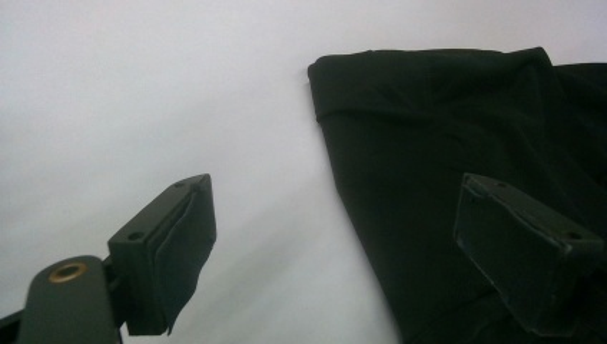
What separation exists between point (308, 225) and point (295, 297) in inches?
1.41

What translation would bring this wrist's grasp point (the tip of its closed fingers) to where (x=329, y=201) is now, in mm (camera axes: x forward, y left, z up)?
(57, -5, -8)

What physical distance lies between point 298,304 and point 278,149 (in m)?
0.085

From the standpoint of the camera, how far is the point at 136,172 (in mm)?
160

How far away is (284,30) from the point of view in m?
0.241

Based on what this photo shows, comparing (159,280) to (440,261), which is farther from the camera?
(440,261)

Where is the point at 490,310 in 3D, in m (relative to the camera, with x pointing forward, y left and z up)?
(0.140, -0.084, -0.062)

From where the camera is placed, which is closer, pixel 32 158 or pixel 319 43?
pixel 32 158

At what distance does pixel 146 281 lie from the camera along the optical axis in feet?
0.203

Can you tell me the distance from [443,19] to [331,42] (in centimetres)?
12.7

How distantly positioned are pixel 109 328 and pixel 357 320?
4.68 inches

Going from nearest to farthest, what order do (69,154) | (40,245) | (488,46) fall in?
1. (40,245)
2. (69,154)
3. (488,46)

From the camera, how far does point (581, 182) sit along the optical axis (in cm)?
20.5

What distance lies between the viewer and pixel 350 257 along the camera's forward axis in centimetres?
15.6

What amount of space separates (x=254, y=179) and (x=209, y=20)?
0.140 m

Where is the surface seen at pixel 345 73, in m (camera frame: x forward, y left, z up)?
(0.218, -0.029, 0.069)

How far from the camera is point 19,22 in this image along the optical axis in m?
0.199

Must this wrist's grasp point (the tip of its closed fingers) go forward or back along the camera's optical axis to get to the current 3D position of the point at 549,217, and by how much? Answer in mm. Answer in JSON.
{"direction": "back", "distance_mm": 44}

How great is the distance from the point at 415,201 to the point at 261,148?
9.3 cm

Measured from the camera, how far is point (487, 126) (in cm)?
21.6

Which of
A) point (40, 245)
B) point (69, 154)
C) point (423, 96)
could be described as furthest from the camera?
point (423, 96)

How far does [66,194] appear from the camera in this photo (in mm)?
148

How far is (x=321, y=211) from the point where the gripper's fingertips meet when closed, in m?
0.055

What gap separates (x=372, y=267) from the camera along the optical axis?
6.11 inches

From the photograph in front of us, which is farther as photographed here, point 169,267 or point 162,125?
point 162,125

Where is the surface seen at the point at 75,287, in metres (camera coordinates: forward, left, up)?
(0.055, 0.041, -0.021)

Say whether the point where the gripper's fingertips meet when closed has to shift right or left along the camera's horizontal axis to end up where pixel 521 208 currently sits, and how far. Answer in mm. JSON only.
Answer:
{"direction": "right", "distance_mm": 42}
